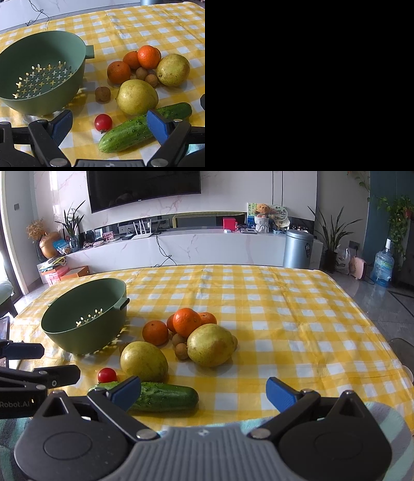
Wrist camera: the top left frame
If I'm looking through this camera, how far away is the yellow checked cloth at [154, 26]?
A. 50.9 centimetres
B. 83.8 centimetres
A. 50.9 centimetres
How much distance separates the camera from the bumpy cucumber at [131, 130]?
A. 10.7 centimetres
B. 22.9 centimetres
B. 22.9 centimetres
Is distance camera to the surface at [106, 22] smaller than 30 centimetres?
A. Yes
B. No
B. No
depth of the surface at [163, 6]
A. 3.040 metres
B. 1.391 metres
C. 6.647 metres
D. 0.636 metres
D. 0.636 metres
